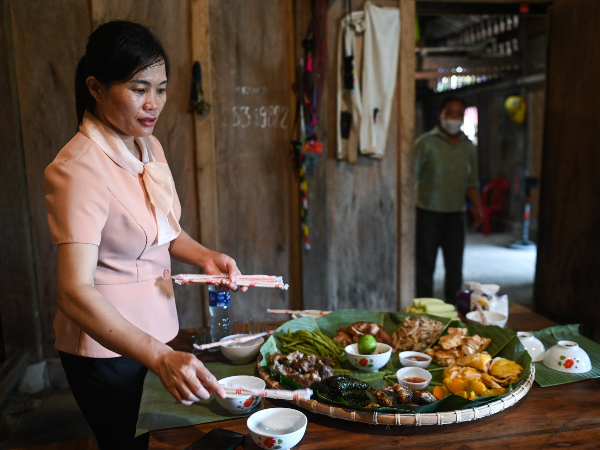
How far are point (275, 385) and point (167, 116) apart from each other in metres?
2.38

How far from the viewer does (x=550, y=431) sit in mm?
1371

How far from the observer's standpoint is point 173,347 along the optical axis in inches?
81.6

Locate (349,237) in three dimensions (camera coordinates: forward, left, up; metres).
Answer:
(3.80, -0.39, -0.10)

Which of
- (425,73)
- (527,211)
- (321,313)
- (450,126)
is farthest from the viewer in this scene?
(527,211)

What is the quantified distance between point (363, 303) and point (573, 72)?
2419 mm

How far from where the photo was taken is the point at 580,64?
370cm

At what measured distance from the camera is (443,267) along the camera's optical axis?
7189mm

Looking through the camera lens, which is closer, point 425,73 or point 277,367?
point 277,367

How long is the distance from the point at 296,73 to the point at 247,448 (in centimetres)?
276

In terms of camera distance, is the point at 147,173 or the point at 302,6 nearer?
the point at 147,173

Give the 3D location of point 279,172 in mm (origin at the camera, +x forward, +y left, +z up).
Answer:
(3604, 153, 389)

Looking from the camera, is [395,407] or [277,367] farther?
[277,367]

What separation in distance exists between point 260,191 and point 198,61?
99 centimetres

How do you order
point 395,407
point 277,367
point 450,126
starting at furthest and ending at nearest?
point 450,126, point 277,367, point 395,407

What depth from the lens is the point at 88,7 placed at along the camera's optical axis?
3.17m

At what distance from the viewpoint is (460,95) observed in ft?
36.8

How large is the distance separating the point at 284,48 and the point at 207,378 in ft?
9.39

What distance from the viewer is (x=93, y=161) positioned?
1.42 m

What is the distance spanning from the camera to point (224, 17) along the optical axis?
3.38 metres

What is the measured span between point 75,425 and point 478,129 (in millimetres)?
10082

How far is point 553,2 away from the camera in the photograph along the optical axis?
3.89 metres

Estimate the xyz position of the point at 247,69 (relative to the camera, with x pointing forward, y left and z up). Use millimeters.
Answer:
(3460, 370, 1097)
